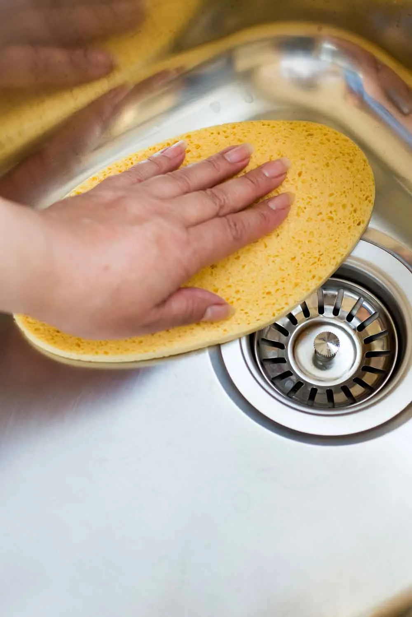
The longest visible dimension of the sponge at column 259, row 261 is 20.1 centimetres.
The real width of the sponge at column 259, row 261 is roughly 11.5 centimetres.
Side to side, the width of the drain strainer at column 329, row 348 is about 7.8 centimetres.
